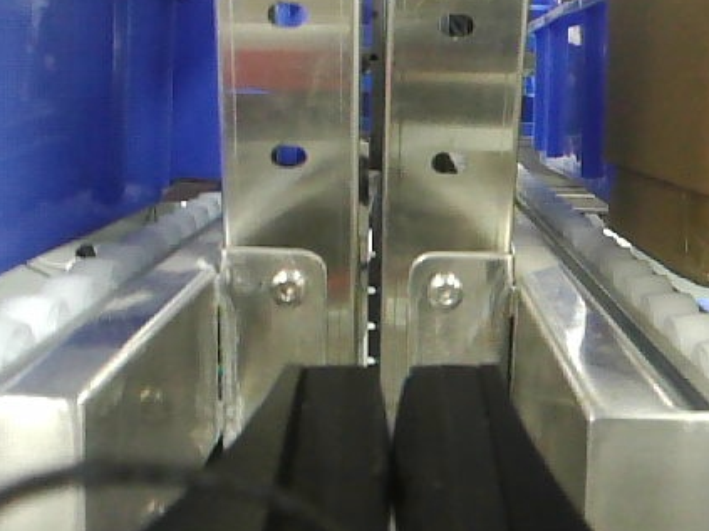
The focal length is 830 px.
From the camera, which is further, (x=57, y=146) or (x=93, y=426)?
(x=57, y=146)

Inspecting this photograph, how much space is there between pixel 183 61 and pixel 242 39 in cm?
38.7

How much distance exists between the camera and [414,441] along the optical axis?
0.090m

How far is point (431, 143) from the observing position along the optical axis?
0.920ft

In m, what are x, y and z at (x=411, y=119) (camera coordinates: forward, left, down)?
(0.278, -0.019, -0.050)

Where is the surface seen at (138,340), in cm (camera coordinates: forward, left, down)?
(18.2, 4.7, 1.6)

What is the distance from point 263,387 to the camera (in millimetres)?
298

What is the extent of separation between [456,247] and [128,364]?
0.480 ft

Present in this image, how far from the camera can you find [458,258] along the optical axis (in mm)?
290

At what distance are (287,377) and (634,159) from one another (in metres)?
0.451

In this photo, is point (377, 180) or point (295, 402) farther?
point (377, 180)

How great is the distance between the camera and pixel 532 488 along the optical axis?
8.1 cm

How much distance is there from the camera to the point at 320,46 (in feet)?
0.875

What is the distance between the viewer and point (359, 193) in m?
0.284

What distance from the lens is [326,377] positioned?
106 millimetres

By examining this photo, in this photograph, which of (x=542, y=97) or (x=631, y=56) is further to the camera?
(x=542, y=97)

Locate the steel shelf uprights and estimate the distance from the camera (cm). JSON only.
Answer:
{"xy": [320, 76], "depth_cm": 27.1}

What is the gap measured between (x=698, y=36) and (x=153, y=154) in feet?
1.204
